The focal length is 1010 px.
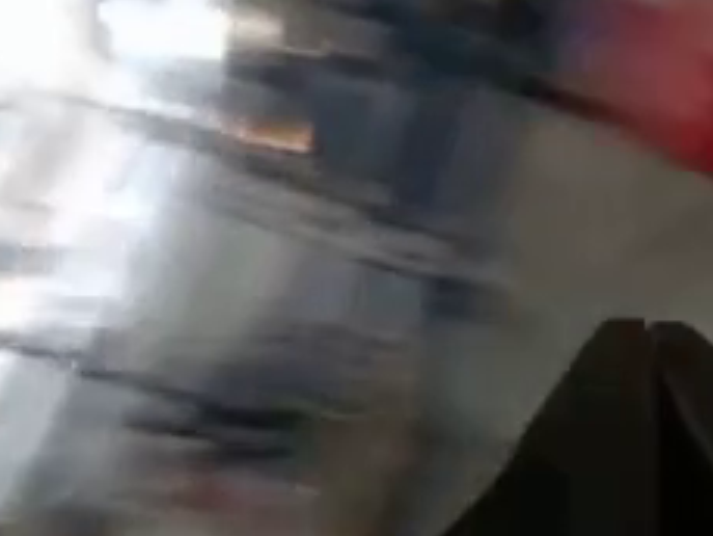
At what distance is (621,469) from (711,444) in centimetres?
1.2

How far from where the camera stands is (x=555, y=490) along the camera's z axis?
6.8 centimetres

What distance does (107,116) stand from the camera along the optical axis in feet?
9.604

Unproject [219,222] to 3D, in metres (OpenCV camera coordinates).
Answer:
(-0.361, -0.129, 2.929)

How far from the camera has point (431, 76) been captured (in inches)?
111.63

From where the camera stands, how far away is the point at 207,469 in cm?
290.4

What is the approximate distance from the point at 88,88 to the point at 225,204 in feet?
1.565

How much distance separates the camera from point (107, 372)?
2.929m

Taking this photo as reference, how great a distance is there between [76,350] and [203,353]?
1.075 ft

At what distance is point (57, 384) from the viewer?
115.31 inches

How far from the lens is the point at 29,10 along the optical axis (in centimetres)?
290.6

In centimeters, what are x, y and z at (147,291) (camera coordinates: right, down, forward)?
(-54.7, 5.8, 294.5)

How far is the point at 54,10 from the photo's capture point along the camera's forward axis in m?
2.906

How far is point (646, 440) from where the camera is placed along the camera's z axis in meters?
0.074

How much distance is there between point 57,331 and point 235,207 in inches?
22.13

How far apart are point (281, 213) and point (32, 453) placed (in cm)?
89.4

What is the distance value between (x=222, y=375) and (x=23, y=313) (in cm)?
54.1

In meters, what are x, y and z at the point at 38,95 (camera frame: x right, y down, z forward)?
(-0.831, -0.471, 2.922)
